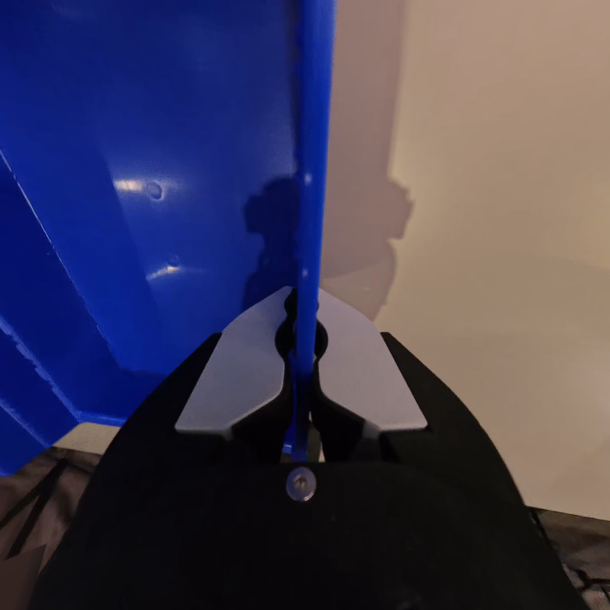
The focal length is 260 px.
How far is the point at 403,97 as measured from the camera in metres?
0.118

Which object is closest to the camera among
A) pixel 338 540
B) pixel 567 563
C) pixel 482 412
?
pixel 338 540

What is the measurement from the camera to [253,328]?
9.9 centimetres

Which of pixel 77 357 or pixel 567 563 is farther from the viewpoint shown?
pixel 567 563

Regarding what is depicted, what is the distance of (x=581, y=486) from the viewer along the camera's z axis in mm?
281

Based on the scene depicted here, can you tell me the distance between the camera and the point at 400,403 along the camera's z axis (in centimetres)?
7.0

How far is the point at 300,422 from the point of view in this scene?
108mm

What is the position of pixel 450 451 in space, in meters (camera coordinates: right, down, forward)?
(0.034, 0.034, 0.059)

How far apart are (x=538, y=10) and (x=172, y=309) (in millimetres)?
248

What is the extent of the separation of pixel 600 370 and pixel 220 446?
271 millimetres

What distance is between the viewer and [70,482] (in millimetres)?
451

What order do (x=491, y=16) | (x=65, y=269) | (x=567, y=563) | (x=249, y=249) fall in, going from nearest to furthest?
1. (x=491, y=16)
2. (x=249, y=249)
3. (x=65, y=269)
4. (x=567, y=563)

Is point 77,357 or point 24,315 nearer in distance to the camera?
point 24,315

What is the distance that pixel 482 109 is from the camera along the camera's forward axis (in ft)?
0.384

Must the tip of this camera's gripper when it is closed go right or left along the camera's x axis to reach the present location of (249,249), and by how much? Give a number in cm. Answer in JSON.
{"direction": "left", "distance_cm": 3.5}

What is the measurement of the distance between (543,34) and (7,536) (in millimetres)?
800

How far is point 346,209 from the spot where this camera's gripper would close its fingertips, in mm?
56

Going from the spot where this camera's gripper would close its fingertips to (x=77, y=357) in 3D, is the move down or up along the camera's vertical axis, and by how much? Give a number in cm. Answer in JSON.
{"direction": "down", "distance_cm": 4.9}

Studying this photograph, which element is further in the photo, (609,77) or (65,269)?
(65,269)

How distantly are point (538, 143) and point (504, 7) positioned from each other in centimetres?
5.5

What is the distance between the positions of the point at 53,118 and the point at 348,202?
0.169 metres

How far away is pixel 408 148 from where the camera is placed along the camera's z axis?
0.423 feet

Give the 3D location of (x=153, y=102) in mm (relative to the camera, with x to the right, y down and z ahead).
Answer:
(-77, -103, 130)

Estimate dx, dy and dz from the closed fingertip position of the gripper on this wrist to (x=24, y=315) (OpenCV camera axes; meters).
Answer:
(-0.192, 0.013, 0.031)

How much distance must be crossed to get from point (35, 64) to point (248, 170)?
115 millimetres

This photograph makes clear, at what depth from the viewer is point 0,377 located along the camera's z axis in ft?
0.550

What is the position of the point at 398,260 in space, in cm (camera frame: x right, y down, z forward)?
(5.9, -2.8, 16.2)
